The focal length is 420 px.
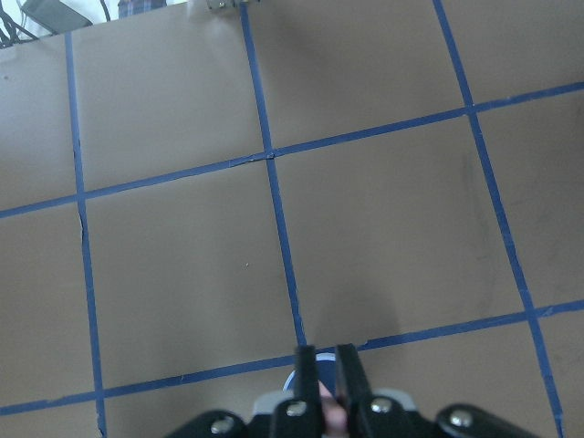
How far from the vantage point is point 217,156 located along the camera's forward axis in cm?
51.9

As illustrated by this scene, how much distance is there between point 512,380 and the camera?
43.7 cm

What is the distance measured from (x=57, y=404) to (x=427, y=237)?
0.465 m

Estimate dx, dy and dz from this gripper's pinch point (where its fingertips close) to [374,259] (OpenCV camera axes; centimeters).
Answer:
(7.9, -1.2, 31.5)

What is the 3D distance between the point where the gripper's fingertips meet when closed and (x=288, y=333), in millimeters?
320

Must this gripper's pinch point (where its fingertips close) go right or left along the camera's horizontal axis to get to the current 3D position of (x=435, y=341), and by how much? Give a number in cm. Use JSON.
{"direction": "right", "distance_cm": 13.9}

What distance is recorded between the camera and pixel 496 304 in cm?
45.2

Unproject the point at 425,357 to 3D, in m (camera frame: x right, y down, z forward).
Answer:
(0.140, 0.147, 0.451)

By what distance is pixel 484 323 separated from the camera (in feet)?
1.477

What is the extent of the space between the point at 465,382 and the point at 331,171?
27.0 cm

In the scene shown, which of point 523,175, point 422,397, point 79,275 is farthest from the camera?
point 79,275

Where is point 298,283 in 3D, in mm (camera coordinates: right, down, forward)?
(6, 73, 481)

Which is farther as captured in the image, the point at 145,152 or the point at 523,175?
the point at 145,152

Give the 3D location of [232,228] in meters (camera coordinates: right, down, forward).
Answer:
(-0.073, 0.011, 0.501)

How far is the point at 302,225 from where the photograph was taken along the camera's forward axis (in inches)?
19.36

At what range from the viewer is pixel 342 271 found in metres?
0.477

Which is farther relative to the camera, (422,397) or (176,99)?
(176,99)

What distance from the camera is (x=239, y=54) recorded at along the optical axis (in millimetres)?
541

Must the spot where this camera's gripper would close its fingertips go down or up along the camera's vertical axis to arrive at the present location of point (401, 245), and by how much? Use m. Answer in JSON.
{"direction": "up", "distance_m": 0.029}

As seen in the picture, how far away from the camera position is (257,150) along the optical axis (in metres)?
0.515

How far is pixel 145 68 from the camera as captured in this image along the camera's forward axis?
1.814ft

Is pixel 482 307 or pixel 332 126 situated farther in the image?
pixel 332 126

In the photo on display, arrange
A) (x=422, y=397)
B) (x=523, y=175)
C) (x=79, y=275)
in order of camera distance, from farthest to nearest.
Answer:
(x=79, y=275) → (x=523, y=175) → (x=422, y=397)

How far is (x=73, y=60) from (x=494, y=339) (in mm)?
623

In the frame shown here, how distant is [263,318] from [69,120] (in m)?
0.359

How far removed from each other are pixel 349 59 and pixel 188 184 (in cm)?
25.0

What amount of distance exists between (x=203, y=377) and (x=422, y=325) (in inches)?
9.77
